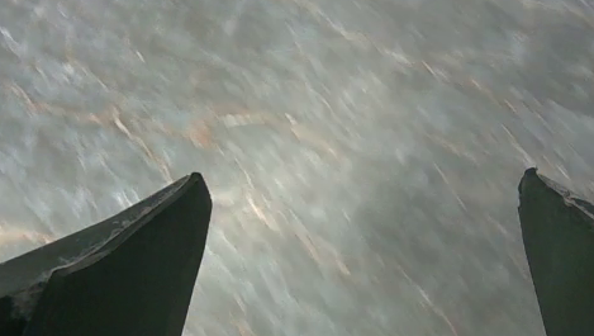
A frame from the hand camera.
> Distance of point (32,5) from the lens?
About 28.6 cm.
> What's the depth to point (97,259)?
Looks like 9.6 cm.
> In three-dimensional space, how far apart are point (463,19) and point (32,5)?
21.2 cm
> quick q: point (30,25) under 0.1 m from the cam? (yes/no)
No.
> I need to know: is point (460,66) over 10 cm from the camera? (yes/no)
Yes.
